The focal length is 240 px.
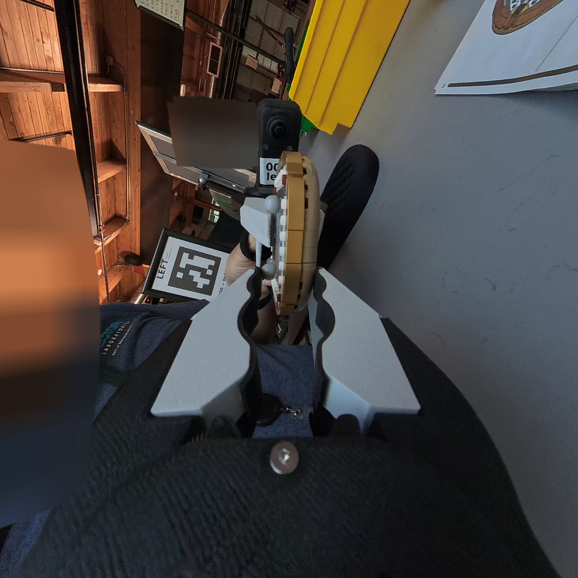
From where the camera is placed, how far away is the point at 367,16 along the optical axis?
0.983ft

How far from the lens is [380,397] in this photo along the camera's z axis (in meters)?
0.066

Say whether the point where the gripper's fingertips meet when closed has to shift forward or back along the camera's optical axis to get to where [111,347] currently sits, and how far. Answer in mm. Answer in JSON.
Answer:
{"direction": "forward", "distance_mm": 149}

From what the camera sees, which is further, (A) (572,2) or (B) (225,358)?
(A) (572,2)

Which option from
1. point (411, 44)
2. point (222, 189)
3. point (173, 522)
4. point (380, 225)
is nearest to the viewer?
point (173, 522)

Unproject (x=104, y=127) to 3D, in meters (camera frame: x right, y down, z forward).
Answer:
(-3.174, -2.780, 4.182)

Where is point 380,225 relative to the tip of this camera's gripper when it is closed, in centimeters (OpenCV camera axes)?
(8.8, -4.7, 7.6)

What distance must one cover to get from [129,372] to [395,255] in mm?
312

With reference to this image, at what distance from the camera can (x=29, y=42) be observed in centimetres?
260.4

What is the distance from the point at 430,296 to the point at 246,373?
13.0 centimetres

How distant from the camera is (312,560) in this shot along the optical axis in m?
0.038

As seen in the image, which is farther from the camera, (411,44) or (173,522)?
(411,44)

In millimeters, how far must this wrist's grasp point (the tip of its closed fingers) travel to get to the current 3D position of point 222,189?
681

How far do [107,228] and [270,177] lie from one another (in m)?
6.055

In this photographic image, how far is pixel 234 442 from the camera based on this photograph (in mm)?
53

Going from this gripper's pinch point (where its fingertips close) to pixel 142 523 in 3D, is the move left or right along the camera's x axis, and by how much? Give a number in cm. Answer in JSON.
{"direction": "left", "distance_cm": 2.4}

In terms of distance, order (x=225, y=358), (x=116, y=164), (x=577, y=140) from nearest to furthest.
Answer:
(x=225, y=358) → (x=577, y=140) → (x=116, y=164)

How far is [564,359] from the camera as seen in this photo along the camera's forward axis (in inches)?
3.44

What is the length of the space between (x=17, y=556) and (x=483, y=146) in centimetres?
42.3

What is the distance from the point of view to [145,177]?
4.926 metres

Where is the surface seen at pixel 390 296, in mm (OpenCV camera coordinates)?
(79, 5, 188)

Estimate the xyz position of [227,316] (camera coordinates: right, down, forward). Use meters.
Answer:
(-0.024, 0.011, 0.095)

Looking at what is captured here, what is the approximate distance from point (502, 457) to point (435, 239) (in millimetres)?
118

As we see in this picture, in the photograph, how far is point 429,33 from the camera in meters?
0.236

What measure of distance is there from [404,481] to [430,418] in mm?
20

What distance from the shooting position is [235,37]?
75.06 inches

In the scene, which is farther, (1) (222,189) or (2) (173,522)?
(1) (222,189)
